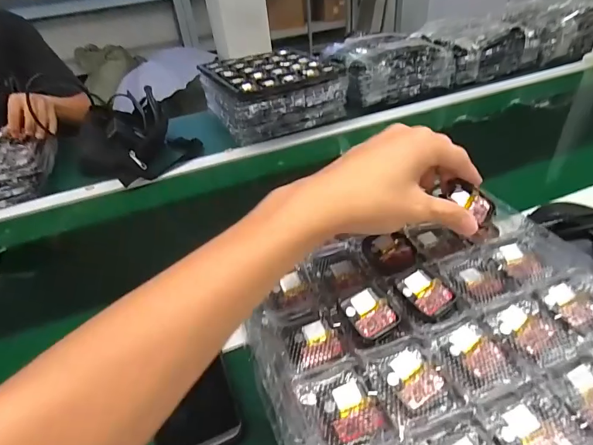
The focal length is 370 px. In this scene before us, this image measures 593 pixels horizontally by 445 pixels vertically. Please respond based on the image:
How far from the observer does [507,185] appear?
1.369 m

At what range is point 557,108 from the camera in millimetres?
1172

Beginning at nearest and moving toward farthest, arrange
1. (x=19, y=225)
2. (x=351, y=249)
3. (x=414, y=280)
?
1. (x=414, y=280)
2. (x=351, y=249)
3. (x=19, y=225)

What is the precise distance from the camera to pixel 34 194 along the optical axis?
725 millimetres

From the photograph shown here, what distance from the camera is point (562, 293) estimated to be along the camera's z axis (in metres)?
0.295

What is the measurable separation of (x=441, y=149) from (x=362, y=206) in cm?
8.6

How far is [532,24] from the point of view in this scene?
3.445ft

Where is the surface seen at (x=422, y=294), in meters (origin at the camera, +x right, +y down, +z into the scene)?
(0.100, 0.057, 0.292)

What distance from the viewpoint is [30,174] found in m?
0.699

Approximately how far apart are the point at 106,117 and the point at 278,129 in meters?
0.378

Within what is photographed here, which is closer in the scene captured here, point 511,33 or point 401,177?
point 401,177

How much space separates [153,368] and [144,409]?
0.019 metres

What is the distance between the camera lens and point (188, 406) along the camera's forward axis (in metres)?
0.377

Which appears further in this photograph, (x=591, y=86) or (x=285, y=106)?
(x=591, y=86)

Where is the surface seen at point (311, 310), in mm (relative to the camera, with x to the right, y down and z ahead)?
(12, 71, 301)

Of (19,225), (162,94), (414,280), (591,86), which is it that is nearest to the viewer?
(414,280)

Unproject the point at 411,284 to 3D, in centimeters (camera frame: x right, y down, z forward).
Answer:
(9.3, 5.0, 29.9)

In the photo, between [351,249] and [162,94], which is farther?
[162,94]

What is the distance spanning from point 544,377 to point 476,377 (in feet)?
0.134

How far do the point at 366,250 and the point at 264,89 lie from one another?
51.3 centimetres

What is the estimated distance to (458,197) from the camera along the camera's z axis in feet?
1.070

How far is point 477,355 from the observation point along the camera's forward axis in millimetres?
263

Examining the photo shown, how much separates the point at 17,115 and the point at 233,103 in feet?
1.426
